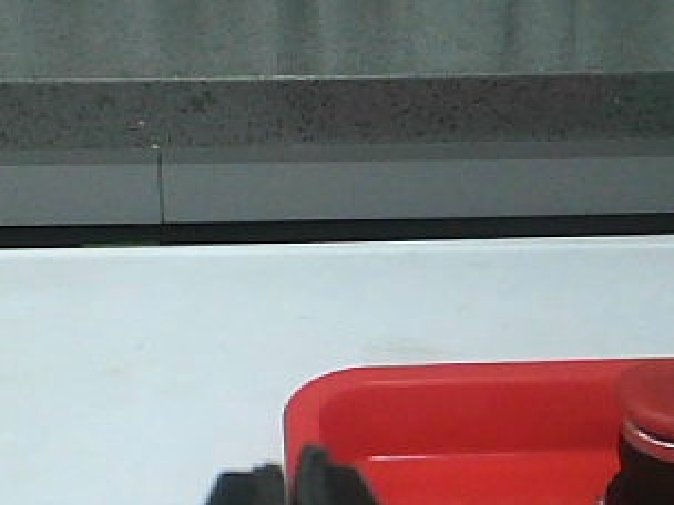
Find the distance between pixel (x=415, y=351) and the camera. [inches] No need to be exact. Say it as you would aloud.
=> Twenty inches
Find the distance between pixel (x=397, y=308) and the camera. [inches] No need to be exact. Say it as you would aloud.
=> Twenty-two inches
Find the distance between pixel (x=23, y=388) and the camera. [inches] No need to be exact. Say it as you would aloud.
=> Nineteen inches
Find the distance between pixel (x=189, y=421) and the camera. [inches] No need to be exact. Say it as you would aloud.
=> Eighteen inches
